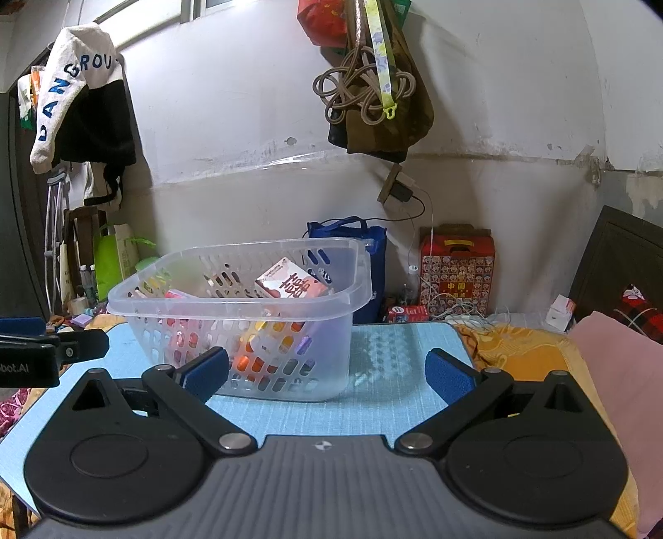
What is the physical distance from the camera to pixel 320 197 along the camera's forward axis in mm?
1003

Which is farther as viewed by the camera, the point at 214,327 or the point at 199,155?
the point at 199,155

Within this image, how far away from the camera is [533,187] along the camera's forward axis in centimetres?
85.4

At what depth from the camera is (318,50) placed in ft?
2.66

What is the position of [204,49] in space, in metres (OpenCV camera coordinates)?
(-0.460, -0.843, 0.847)

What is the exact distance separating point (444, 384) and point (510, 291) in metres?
1.10

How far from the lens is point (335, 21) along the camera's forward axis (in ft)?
2.04

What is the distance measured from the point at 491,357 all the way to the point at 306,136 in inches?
33.58

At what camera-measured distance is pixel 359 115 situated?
679 mm

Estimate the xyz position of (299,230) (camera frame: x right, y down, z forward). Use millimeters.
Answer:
(-100, -162, 1054)

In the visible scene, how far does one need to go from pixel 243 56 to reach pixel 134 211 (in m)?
0.78

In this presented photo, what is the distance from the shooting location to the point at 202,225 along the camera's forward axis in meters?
1.10

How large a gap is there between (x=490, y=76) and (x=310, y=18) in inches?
23.47

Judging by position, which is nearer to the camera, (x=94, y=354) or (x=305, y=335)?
(x=94, y=354)

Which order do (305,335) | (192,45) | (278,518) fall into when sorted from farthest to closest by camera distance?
(192,45), (305,335), (278,518)

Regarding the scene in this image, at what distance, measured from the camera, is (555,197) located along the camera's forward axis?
84.7 cm

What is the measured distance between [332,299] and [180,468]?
0.20 metres

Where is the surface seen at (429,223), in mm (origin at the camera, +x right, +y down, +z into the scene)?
(334, -177, 973)

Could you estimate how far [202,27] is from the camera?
2.654 ft

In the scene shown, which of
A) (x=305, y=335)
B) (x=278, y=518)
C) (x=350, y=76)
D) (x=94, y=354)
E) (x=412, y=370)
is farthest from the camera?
(x=350, y=76)

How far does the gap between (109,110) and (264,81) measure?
639 mm

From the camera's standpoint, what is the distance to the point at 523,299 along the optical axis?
1003mm
